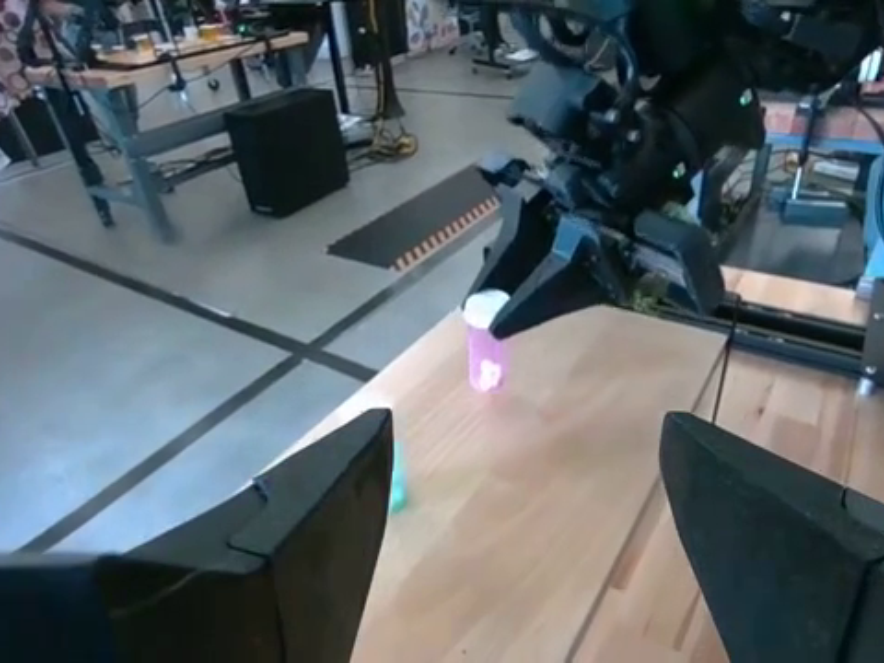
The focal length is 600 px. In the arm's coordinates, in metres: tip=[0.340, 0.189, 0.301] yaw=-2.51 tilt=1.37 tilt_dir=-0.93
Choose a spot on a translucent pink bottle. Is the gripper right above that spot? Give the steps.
Translucent pink bottle: pixel (483, 304)
Spot straight below the gripper: below the image
Error right in the image ≈ -0.018 m
Error up in the image ≈ 0.233 m
Image right, in the arm's axes = (cos(yaw), sin(yaw)) = (cos(-2.51), sin(-2.51)) = (-0.807, -0.590)
Image up, in the arm's axes = (-sin(yaw), cos(yaw)) = (0.590, -0.807)
Move = error right × image right + error up × image up = -0.018 × (-0.807, -0.590) + 0.233 × (0.590, -0.807) = (0.152, -0.177) m
New position = tip + move = (0.340, 0.189) + (0.152, -0.177) = (0.492, 0.012) m
Distance to move = √(0.152² + (-0.177)²) = 0.233 m
Lined up (within 0.02 m)? 0.233 ≥ 0.02, so no
